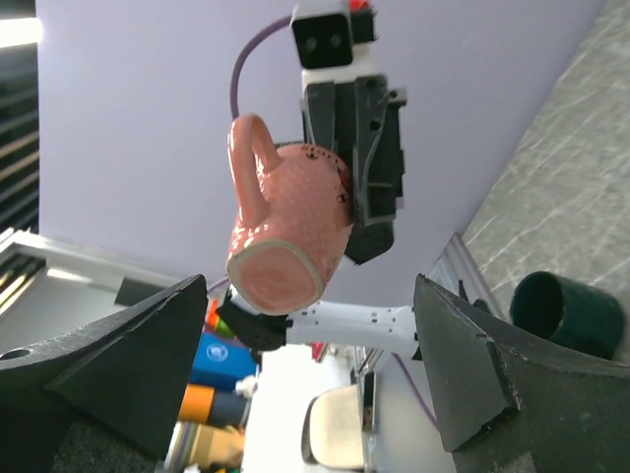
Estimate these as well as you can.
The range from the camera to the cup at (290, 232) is 17.9 cm.
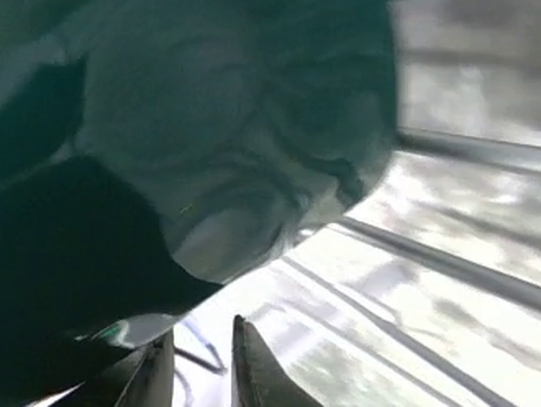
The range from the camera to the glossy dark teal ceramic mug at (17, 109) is 7.4 cm.
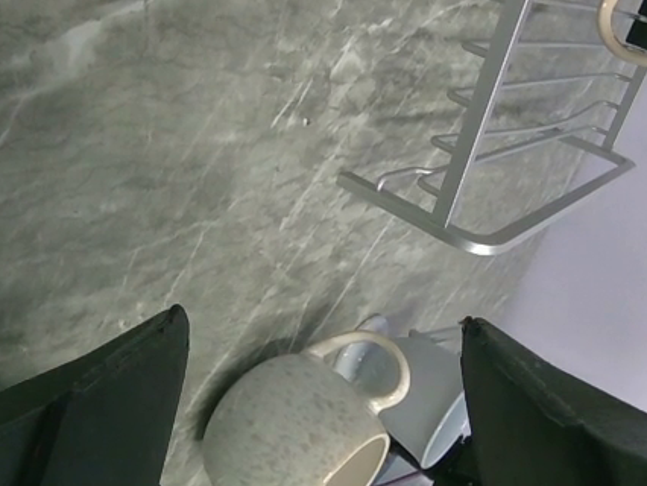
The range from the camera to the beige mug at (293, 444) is 30.5 cm.
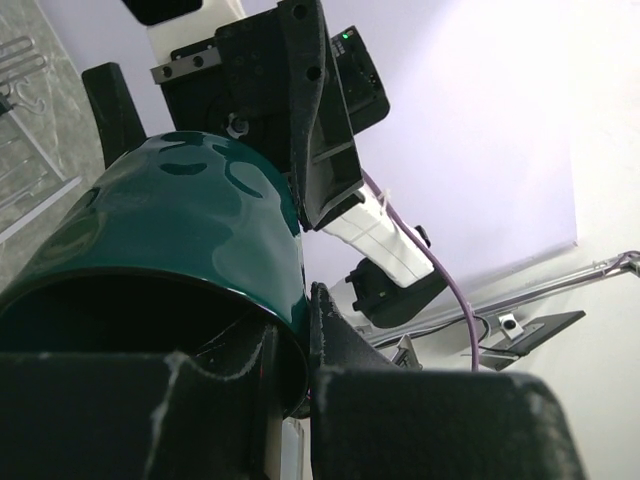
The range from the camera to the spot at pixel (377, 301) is 51.9 cm.
